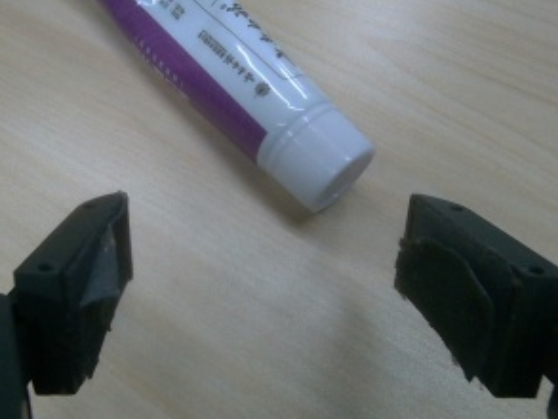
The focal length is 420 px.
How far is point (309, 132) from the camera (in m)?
0.117
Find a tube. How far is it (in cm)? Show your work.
Position in the image: (199, 39)
Edge pixels: (187, 96), (258, 25)
Apparent span = √((258 − 187)² + (96 − 25)²) = 100 px
Physical span ≈ 3.3 cm
Depth = focal length × physical span / apparent span = 420 × 3.3 / 100 = 13.9 cm
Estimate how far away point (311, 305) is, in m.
0.123
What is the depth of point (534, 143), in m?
0.150
